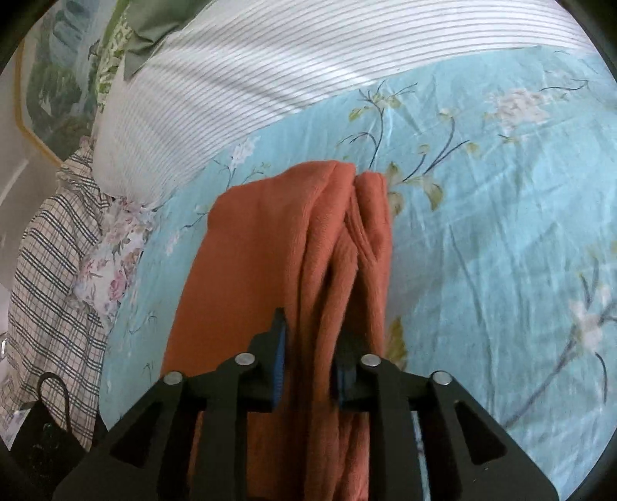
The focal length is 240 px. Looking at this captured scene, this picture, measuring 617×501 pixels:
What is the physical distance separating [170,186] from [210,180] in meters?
0.224

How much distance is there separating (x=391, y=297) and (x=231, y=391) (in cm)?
10.5

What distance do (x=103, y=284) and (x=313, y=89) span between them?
31.50 inches

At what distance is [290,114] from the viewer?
13.63 inches

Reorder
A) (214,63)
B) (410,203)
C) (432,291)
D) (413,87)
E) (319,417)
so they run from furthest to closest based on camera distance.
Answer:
(214,63) > (413,87) > (410,203) > (432,291) > (319,417)

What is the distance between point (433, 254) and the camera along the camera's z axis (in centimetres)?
12.7

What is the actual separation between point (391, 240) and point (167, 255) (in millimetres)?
456

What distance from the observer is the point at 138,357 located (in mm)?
367

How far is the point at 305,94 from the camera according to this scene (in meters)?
0.309

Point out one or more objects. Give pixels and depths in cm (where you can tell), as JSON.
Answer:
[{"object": "white striped pillow", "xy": [269, 69], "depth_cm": 27.8}, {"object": "floral cloth", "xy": [112, 262], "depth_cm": 59.5}, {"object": "plaid cloth", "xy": [46, 278]}, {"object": "light blue floral bedsheet", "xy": [481, 231], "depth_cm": 11.1}]

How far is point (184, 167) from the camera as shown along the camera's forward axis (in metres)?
0.489

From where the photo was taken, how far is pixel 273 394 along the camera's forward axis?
0.070m

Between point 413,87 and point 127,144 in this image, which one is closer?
point 413,87

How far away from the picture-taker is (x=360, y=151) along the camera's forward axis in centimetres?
21.0

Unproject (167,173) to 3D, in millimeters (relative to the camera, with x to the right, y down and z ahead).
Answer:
(-347, -209, 514)

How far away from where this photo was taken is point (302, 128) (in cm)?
30.7

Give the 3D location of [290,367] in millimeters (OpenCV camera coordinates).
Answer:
(-6, 52, 102)

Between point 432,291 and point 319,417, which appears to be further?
point 432,291
